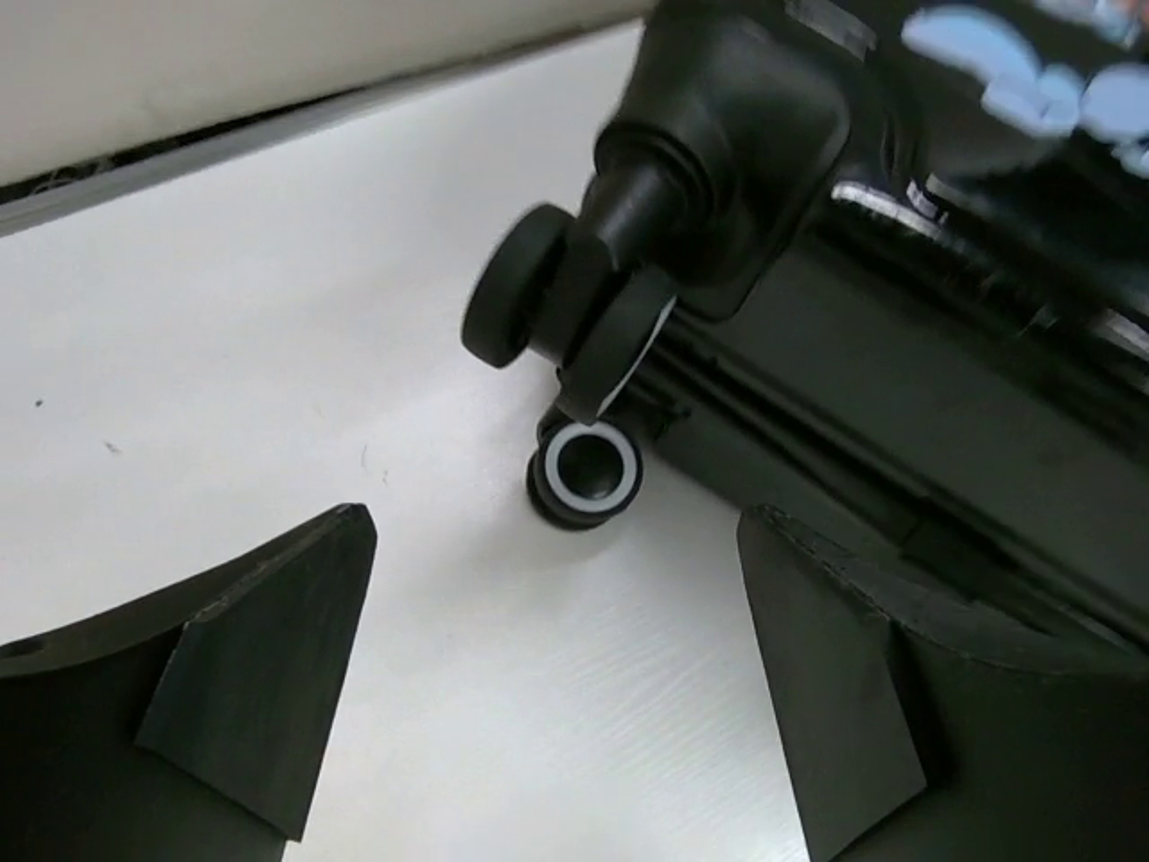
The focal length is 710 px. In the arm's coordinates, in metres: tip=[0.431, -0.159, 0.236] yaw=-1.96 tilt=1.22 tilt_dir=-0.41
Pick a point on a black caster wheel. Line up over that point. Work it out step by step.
Black caster wheel: pixel (584, 471)
Spot straight below the gripper: (526, 619)
Gap right in the image ≈ 0.027 m
Gap up in the image ≈ 0.067 m
Image right, in the arm's axes = (cos(yaw), sin(yaw)) = (cos(-1.96), sin(-1.96)) = (-0.379, -0.925)
Image up, in the arm's axes = (-sin(yaw), cos(yaw)) = (0.925, -0.379)
Move = gap right · image right + gap up · image up = 0.027 · (-0.379, -0.925) + 0.067 · (0.925, -0.379) = (0.052, -0.050) m
Target = tip + move = (0.431, -0.159) + (0.052, -0.050) = (0.483, -0.209) m
Length of the move = √(0.052² + (-0.050)²) = 0.072 m
Lined up already (within 0.02 m)? 0.072 ≥ 0.02, so no
